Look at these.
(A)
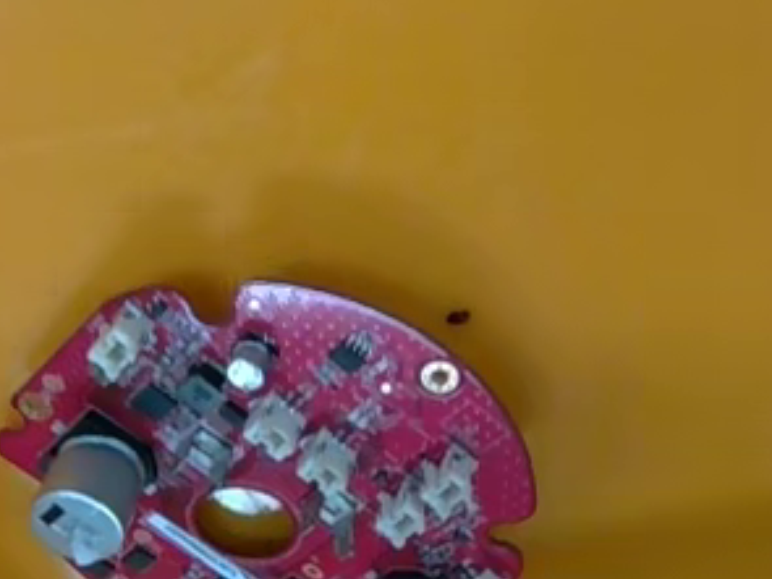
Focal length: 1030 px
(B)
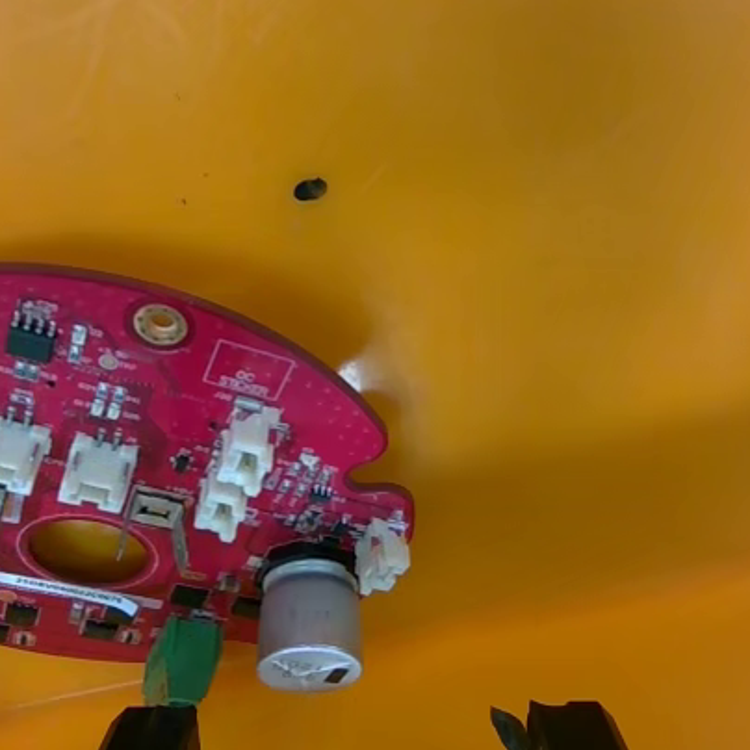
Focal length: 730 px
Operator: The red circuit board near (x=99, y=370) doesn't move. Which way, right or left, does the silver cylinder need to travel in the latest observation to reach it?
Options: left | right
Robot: left
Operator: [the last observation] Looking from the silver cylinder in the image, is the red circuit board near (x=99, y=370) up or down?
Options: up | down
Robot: up
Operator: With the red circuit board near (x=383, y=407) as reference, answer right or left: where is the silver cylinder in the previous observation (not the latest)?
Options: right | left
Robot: left
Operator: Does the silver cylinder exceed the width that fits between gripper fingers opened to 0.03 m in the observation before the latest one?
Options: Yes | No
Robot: No
